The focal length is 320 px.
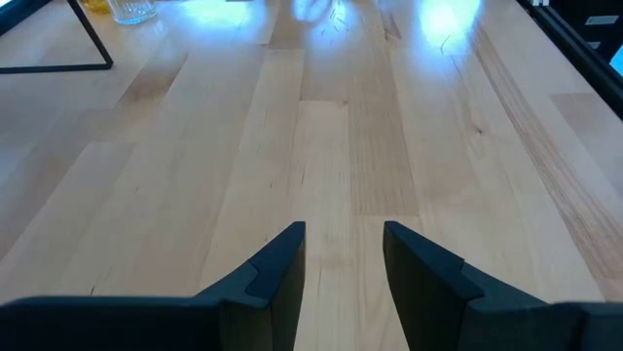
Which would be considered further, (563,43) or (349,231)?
(563,43)

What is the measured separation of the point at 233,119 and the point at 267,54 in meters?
0.12

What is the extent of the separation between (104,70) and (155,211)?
0.23m

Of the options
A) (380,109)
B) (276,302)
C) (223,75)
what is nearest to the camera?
(276,302)

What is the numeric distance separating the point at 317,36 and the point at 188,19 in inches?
7.54

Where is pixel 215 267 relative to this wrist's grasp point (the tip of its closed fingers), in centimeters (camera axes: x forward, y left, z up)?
(8.6, 7.2, -3.6)

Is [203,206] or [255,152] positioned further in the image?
[255,152]

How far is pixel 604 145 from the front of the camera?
0.25 meters

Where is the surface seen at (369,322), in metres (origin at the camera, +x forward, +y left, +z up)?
(0.171, -0.030, -0.078)

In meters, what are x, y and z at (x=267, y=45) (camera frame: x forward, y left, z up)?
(0.374, 0.056, 0.159)

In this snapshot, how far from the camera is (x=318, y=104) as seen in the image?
296mm

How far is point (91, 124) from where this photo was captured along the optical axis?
0.960 feet

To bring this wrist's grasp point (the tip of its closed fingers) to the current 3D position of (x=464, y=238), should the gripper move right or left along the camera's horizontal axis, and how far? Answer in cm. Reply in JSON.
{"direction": "right", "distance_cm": 8.6}

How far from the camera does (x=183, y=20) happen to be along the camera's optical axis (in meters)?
0.43

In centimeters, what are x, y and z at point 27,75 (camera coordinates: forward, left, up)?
(35.5, 32.6, 11.7)

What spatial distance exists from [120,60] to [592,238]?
0.47 metres

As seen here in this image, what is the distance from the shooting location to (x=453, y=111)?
0.923 ft

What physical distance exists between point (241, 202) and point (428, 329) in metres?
0.17

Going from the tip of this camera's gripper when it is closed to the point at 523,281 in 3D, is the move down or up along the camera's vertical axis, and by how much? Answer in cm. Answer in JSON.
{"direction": "down", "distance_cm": 4.0}

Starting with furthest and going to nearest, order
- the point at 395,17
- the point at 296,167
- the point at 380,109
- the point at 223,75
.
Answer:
the point at 395,17 > the point at 223,75 > the point at 380,109 > the point at 296,167

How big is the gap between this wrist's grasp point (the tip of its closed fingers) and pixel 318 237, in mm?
99

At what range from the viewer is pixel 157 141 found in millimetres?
273

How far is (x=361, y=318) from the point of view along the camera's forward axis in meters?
0.17

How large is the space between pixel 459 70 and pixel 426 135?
4.37 inches

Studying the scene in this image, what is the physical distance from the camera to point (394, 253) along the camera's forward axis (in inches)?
3.64

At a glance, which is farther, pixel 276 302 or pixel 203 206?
pixel 203 206

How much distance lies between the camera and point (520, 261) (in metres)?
0.19
